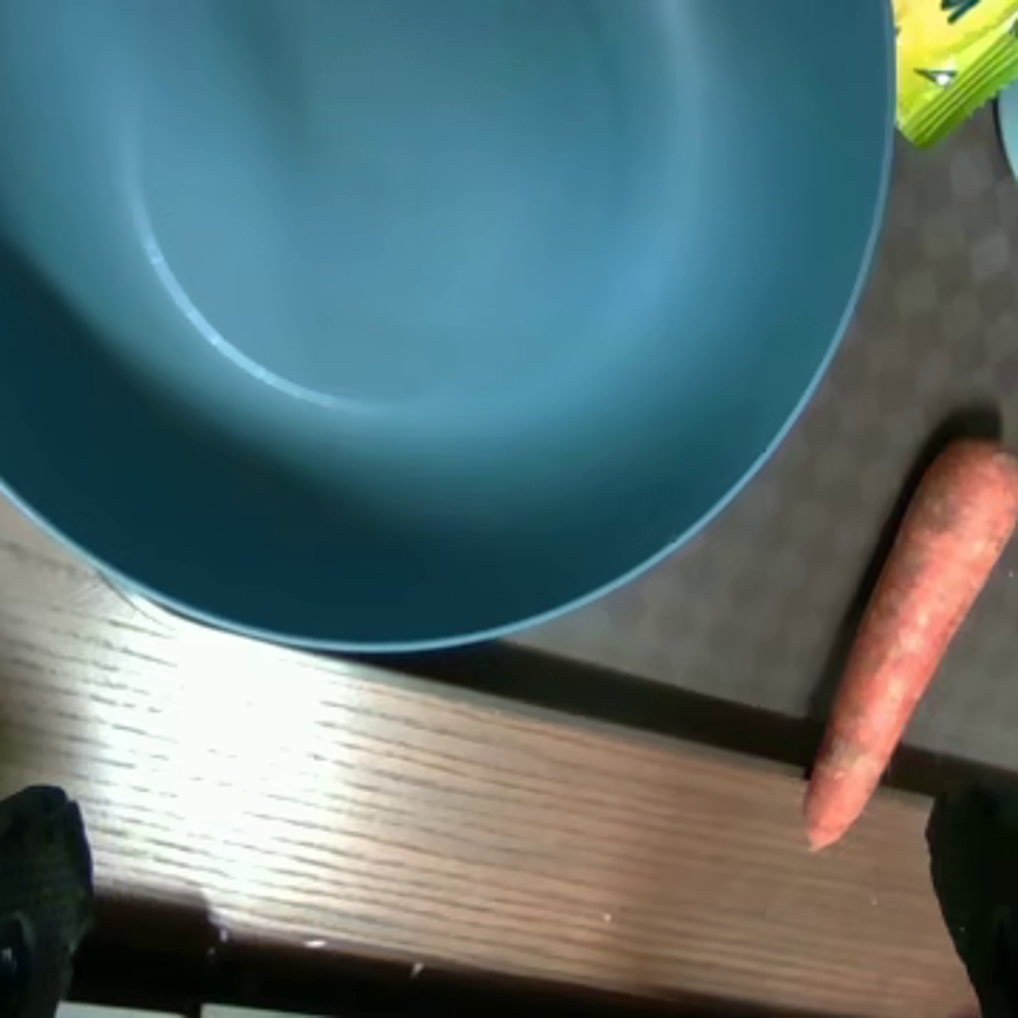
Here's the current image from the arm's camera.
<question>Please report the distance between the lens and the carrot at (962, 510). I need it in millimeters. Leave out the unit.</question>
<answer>260</answer>
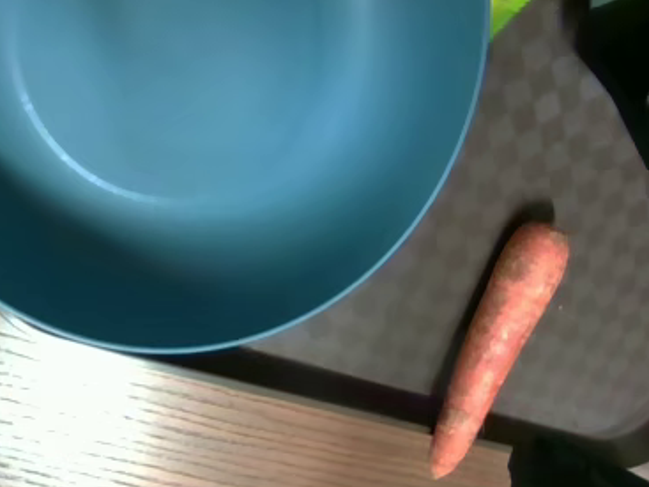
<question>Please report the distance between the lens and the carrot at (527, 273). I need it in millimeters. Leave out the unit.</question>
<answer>261</answer>
